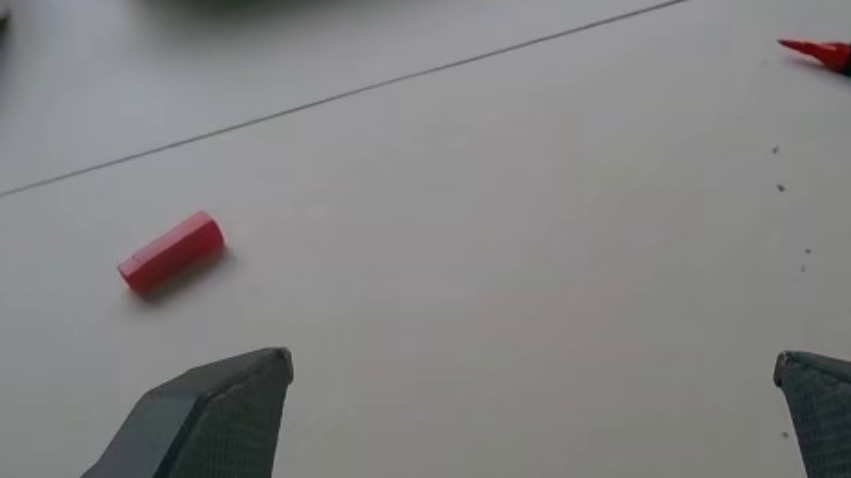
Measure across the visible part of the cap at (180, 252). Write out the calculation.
True size: about 3.3 cm
Edge pixels: (129, 286), (219, 227)
Size in the image = sqrt((219 - 129)^2 + (286 - 227)^2) = 108 px
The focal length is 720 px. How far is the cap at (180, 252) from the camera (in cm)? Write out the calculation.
Depth = focal length * true size / size in the image = 720 * 3.3 / 108 = 22.0 cm
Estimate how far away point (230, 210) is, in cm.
23.9
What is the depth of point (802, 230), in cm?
23.8
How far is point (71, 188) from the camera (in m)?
0.247
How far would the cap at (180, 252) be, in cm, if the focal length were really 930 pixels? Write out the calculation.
Depth = focal length * true size / size in the image = 930 * 3.3 / 108 = 28.4 cm
